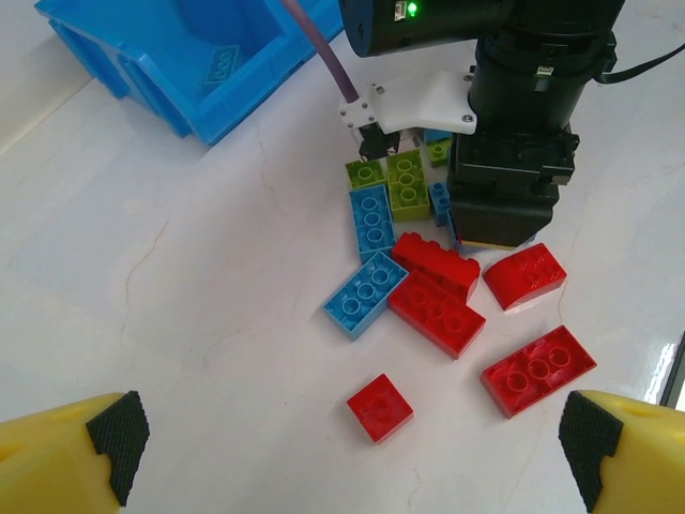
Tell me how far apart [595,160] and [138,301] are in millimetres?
421

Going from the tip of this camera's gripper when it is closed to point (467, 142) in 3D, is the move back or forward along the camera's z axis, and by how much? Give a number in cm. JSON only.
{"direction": "forward", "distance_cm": 13.9}

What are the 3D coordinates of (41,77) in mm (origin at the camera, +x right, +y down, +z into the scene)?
(-390, -231, 538)

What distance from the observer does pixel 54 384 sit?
1.138 ft

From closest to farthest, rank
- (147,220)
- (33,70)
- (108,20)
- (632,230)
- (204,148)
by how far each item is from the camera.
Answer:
(632,230) < (147,220) < (204,148) < (108,20) < (33,70)

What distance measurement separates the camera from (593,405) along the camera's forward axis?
3.21 inches

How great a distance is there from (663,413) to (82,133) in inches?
23.56

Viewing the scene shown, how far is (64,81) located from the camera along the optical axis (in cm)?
56.1

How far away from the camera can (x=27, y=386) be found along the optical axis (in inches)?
13.83

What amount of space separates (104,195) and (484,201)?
39.4cm

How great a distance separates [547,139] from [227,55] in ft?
1.373

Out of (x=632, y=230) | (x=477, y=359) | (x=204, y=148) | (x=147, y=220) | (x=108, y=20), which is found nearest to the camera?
(x=477, y=359)

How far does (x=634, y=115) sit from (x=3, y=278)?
0.623 meters

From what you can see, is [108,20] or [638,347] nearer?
[638,347]

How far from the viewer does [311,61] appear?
0.497 metres

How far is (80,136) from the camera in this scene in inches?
19.85

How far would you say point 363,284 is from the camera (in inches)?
12.52

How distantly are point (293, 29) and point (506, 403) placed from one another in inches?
15.97

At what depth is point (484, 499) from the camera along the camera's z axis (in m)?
0.257

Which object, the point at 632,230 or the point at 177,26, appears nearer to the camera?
the point at 632,230

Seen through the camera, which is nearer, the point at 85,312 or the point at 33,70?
the point at 85,312

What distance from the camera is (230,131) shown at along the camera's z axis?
0.460 m

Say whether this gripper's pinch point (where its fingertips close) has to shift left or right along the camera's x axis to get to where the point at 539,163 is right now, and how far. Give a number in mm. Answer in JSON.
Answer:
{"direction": "right", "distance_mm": 104}

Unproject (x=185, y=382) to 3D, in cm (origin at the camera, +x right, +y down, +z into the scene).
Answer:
(-12.3, 9.9, 32.8)

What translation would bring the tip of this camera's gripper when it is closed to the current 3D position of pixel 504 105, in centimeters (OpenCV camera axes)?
(8.2, -11.3, 12.2)

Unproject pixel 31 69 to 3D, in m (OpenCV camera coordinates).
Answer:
(-0.394, -0.236, 0.526)

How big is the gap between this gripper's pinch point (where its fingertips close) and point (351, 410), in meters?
0.216
